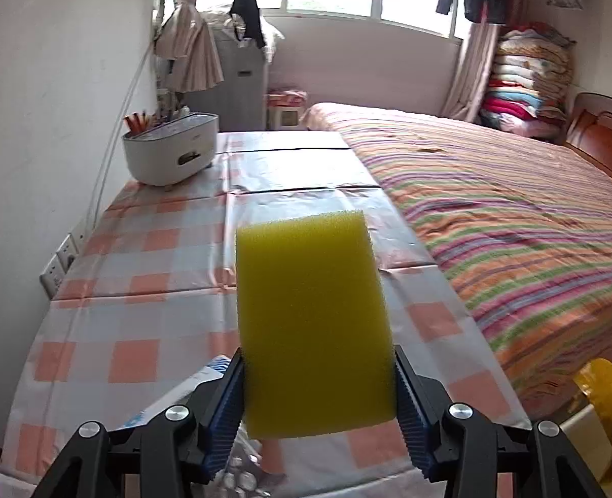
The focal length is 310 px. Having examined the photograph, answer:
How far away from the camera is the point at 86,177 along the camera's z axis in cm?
74.0

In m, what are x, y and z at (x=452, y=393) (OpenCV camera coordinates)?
(0.142, 0.139, 0.256)

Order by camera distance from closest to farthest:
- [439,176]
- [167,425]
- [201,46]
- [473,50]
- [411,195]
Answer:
[167,425], [411,195], [439,176], [201,46], [473,50]

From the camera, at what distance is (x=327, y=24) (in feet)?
6.747

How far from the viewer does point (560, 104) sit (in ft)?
5.706

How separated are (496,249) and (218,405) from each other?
0.505 m

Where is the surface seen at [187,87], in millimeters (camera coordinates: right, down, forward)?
(-641, -877, 1434)

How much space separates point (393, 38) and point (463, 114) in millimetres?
922

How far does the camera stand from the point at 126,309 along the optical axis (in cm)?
32.7

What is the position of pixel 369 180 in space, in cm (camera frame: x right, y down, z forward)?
(13.5, -14.7, 65.0)

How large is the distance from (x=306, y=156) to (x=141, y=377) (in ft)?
2.050

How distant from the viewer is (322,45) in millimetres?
2164

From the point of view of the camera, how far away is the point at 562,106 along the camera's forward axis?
174.6 cm

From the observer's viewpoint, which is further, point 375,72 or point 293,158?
point 375,72

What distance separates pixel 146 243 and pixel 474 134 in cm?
137.1

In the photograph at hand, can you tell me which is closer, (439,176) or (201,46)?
(439,176)

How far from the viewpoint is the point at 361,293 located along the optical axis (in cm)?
11.7

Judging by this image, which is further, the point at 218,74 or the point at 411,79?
the point at 411,79

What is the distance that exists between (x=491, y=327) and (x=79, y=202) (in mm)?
980

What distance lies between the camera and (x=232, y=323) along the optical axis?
32.4 centimetres

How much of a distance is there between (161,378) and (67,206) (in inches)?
26.04

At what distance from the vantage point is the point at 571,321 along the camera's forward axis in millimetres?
323

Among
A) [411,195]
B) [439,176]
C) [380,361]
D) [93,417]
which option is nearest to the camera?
[380,361]
